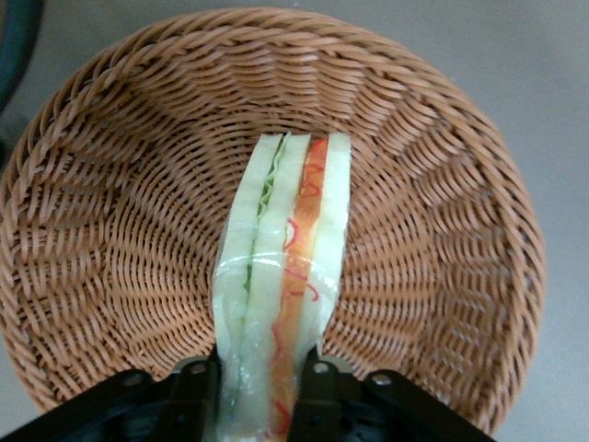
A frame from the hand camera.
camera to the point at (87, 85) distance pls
16.9 centimetres
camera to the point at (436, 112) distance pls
16.7 centimetres
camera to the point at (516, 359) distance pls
18.4 centimetres
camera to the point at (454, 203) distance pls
19.4 centimetres
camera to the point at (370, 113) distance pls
19.0 centimetres
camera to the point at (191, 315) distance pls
23.7 centimetres
